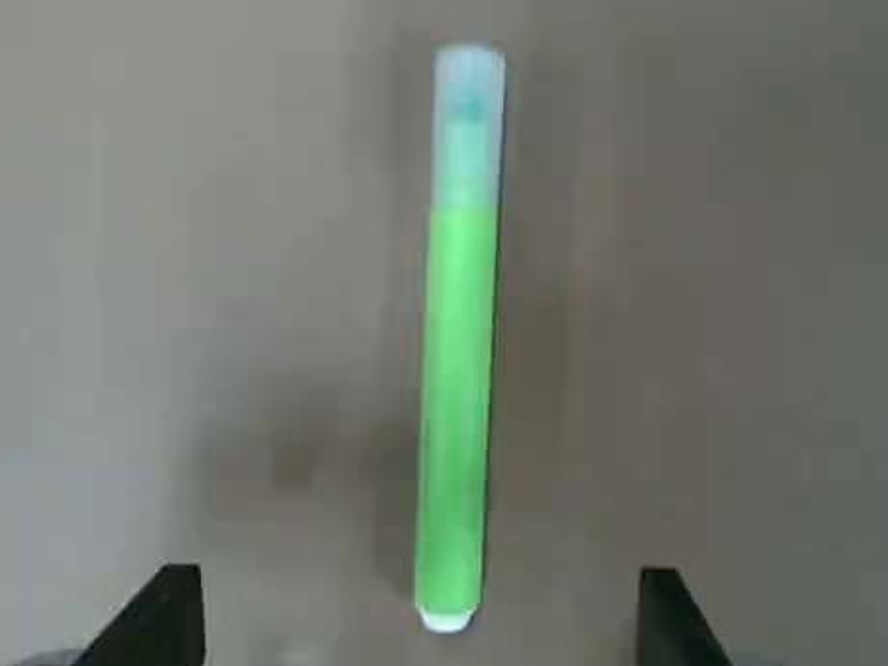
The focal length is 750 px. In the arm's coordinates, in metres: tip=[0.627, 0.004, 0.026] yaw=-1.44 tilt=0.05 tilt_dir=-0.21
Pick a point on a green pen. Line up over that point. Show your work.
Green pen: pixel (462, 347)
Spot straight below the gripper: (429, 549)
Error right in the picture ≈ 0.008 m
Error up in the picture ≈ 0.047 m
Picture right, in the arm's axes = (cos(yaw), sin(yaw)) = (cos(-1.44), sin(-1.44)) = (0.130, -0.991)
Picture up, in the arm's axes = (-sin(yaw), cos(yaw)) = (0.991, 0.130)
Move = error right × picture right + error up × picture up = 0.008 × (0.130, -0.991) + 0.047 × (0.991, 0.130) = (0.048, -0.002) m
Goal = tip + move = (0.627, 0.004) + (0.048, -0.002) = (0.675, 0.002) m
Distance to move = √(0.048² + (-0.002)²) = 0.048 m
Lined up already (within 0.02 m)? 0.048 ≥ 0.02, so no
